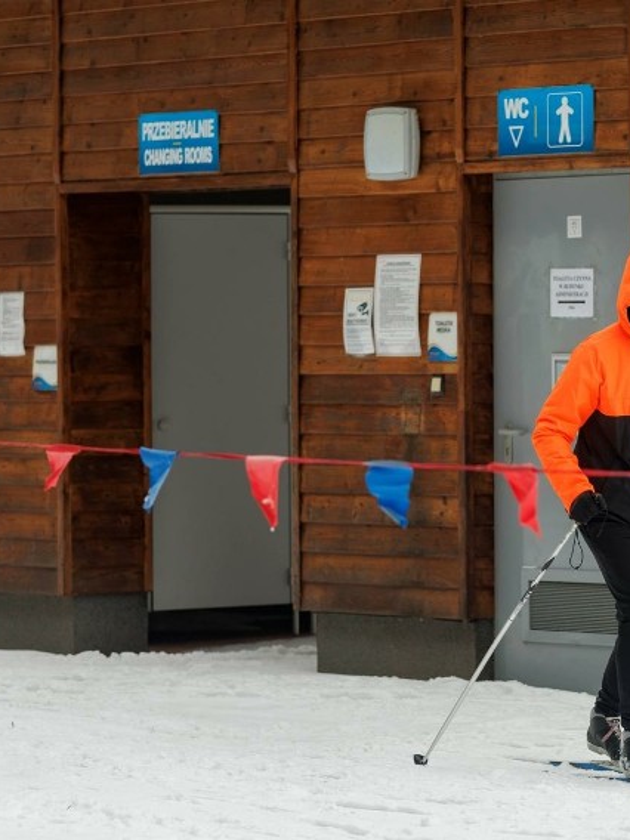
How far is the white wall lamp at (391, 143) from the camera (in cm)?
1665.5
